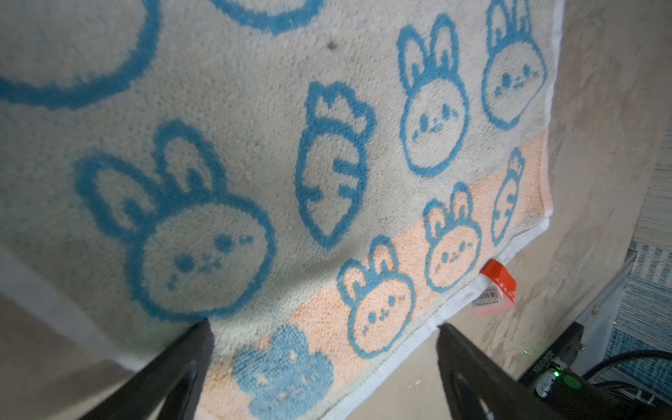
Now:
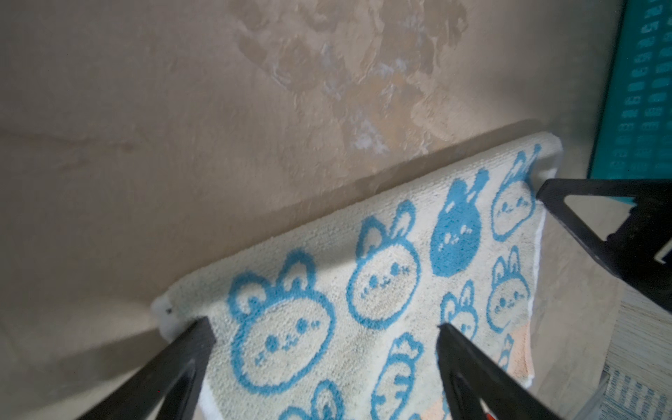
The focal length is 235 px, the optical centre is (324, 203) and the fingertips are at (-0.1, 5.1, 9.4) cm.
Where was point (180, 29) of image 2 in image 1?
out of view
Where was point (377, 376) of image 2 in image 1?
[296, 147]
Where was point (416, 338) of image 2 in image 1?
[360, 96]
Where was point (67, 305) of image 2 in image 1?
out of view
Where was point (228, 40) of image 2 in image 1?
out of view
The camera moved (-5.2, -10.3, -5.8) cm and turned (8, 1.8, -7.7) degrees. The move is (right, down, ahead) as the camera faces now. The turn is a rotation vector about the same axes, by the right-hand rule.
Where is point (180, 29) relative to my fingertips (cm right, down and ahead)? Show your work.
In image 1: out of view, so can't triangulate
Depth ≈ 7.8 cm
Right of the camera ≈ -4.8 cm
Down from the camera ≈ -5.4 cm
From the fingertips = (right, down, depth) − fingertips = (-4.8, -5.4, 7.8) − (-0.1, 5.1, 9.4) = (-4.7, -10.5, -1.6) cm
Between the fingers? no
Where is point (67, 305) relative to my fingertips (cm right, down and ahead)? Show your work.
In image 1: out of view, so can't triangulate
Depth ≈ 7.8 cm
Right of the camera ≈ -8.6 cm
Down from the camera ≈ 3.2 cm
From the fingertips = (right, down, depth) − fingertips = (-8.6, 3.2, 7.8) − (-0.1, 5.1, 9.4) = (-8.5, -1.9, -1.6) cm
Between the fingers? no
